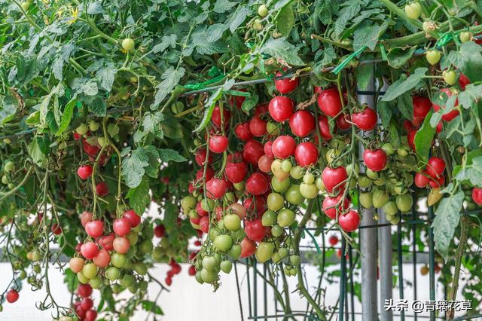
[request] how wide the ripe tomato at (444,112) is? Report lengths in centimeters.
[reply] Roughly 2.9 centimeters
[request] How long do you think the green leaf at (446,221) is? Report lengths in centimeters.
[reply] Roughly 7.3 centimeters
[request] How wide is the green plant tie at (348,60), for grasping purposes? Report lengths in centimeters.
[reply] Roughly 0.7 centimeters
[request] Can you tell how far the green leaf at (446,221) is from the camera? Report lengths in centimeters.
[reply] Roughly 110.5 centimeters
